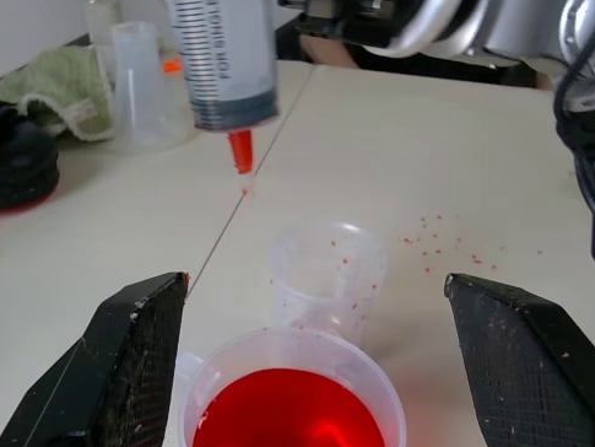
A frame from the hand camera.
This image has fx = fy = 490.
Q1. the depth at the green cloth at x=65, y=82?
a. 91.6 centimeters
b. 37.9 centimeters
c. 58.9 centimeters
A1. c

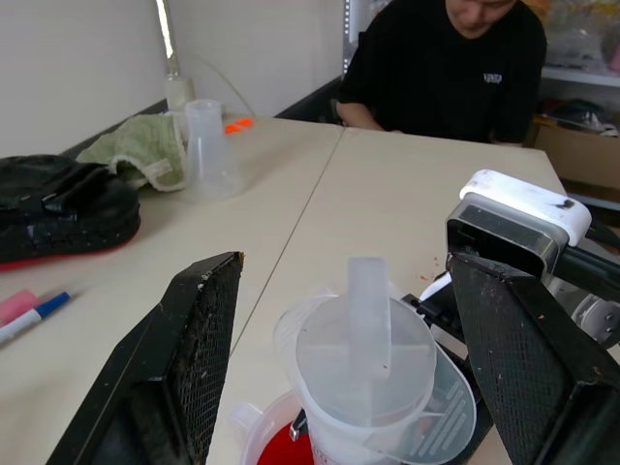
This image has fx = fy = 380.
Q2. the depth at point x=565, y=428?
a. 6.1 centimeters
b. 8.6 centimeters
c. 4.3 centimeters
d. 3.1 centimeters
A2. a

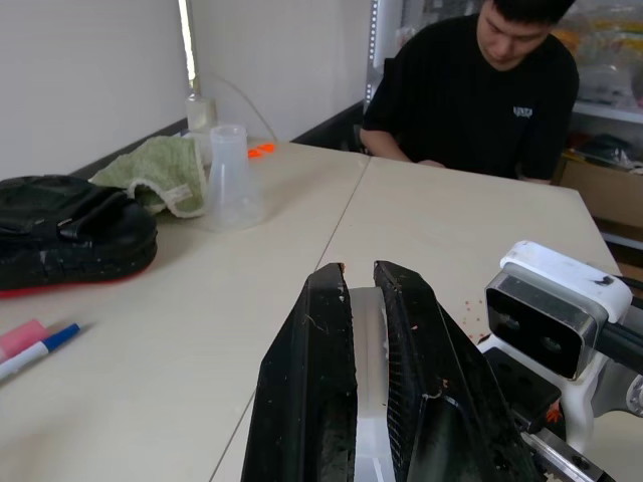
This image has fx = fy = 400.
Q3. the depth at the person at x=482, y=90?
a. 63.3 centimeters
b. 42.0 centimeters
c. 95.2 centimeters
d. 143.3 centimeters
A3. c

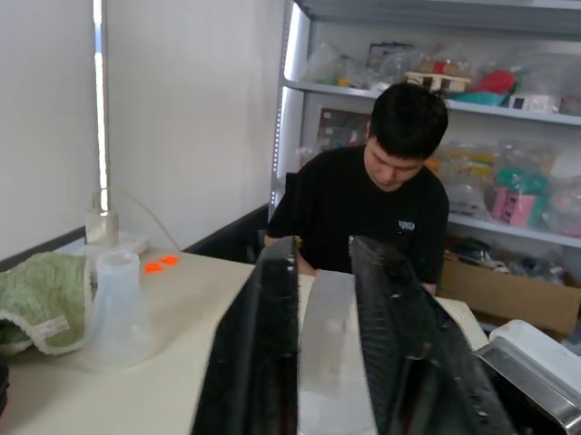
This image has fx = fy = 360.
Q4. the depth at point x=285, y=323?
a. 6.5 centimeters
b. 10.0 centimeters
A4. a

